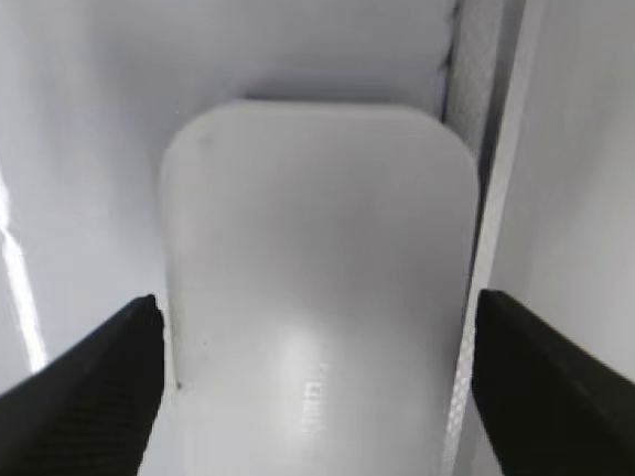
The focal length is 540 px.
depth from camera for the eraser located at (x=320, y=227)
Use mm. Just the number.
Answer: 112
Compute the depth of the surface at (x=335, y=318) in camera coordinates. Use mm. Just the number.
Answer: 120
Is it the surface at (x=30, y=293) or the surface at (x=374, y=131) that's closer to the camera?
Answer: surface at (x=374, y=131)
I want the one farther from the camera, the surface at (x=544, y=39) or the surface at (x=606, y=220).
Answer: surface at (x=606, y=220)
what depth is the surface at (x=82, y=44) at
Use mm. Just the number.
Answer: 125
